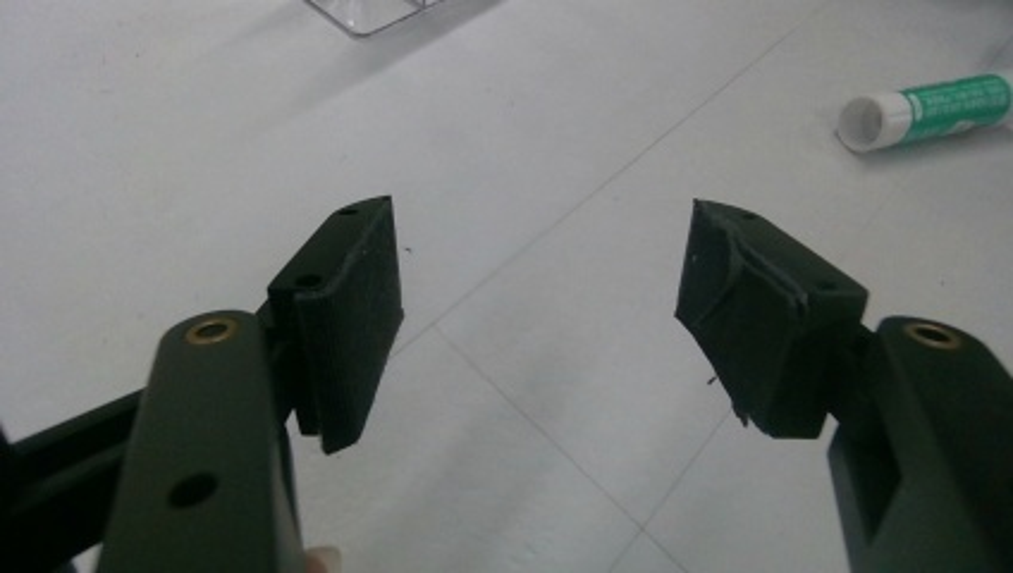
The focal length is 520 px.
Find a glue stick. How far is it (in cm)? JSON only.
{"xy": [928, 111], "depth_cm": 22.8}
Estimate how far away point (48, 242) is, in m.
0.19
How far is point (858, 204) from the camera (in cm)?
22.4
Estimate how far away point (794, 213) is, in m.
0.22
